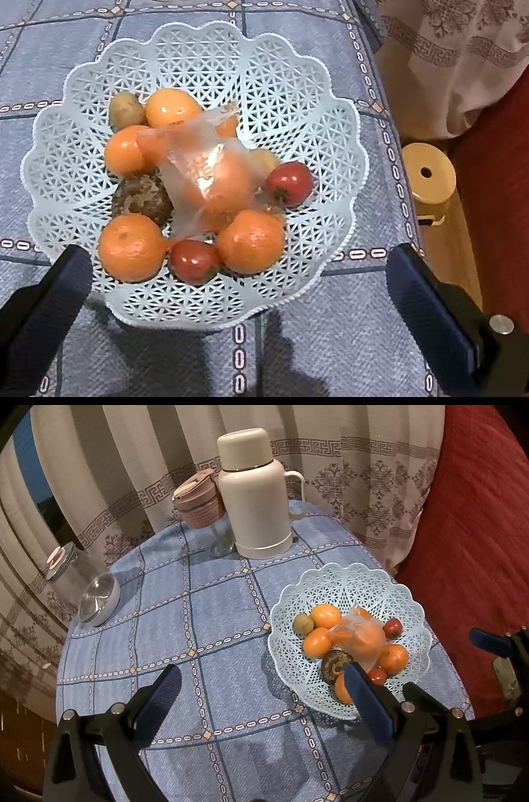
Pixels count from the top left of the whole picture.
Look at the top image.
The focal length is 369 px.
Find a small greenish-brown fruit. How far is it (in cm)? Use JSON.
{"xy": [126, 109], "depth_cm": 25.5}
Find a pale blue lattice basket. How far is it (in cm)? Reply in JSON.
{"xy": [96, 89], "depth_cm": 26.4}
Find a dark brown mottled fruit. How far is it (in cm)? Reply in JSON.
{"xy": [141, 200], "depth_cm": 22.6}
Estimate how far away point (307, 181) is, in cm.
22.5
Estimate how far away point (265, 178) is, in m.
0.235
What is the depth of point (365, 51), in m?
0.354
